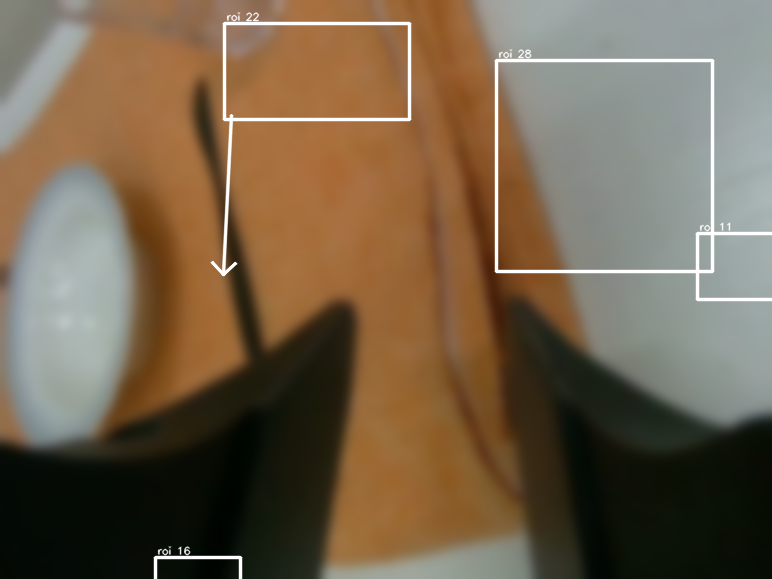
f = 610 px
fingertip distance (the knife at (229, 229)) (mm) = 220
